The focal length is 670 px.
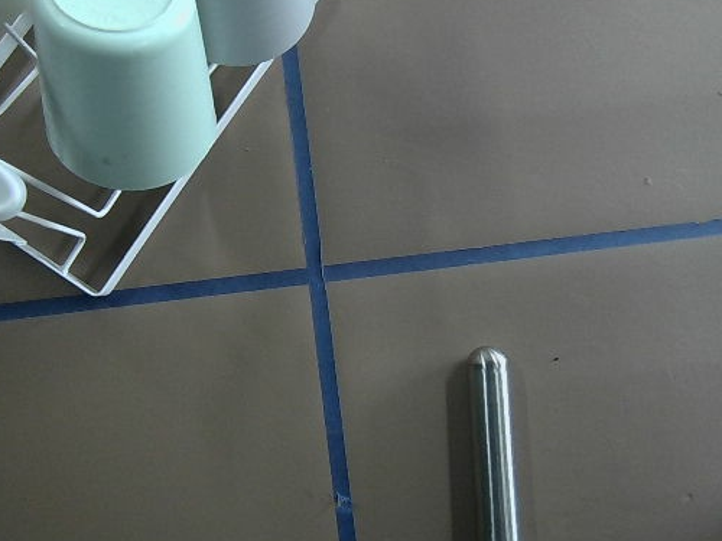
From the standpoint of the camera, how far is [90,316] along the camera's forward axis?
38.5cm

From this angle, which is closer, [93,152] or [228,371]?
[93,152]

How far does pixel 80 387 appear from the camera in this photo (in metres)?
0.383

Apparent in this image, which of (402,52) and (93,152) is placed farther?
(402,52)

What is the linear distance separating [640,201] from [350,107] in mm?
183

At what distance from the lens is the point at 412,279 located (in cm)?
39.7

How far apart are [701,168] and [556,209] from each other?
0.305 ft

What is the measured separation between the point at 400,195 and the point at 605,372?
162mm

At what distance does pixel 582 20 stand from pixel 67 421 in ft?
1.265

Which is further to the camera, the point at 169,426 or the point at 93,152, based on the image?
the point at 169,426

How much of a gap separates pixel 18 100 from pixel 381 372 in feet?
0.865

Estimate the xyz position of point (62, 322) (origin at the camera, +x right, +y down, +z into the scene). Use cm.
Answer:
(-17.1, 3.0, 38.4)

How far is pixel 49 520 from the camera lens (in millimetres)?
380

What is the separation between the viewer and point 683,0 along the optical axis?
0.412 meters

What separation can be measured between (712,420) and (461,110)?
239 mm

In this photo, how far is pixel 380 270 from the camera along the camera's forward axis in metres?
0.396

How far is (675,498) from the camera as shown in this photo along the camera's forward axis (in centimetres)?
40.2

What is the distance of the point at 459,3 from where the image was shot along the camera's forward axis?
1.324 ft

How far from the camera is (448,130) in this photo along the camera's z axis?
401mm

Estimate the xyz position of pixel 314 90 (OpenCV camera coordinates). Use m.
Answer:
(-0.028, -0.107, 0.397)

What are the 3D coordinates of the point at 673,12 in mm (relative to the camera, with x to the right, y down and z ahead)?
(191, -158, 411)
